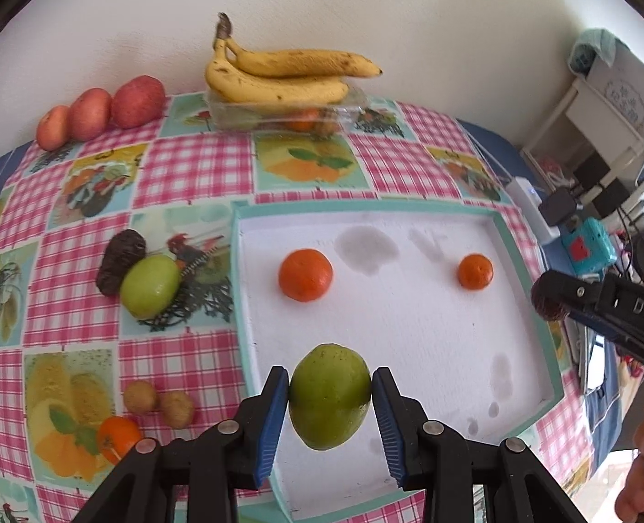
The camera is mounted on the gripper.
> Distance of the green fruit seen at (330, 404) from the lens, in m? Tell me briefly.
Close to 0.10 meters.
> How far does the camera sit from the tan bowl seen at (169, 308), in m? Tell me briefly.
I can't answer that: there isn't a tan bowl in the photo.
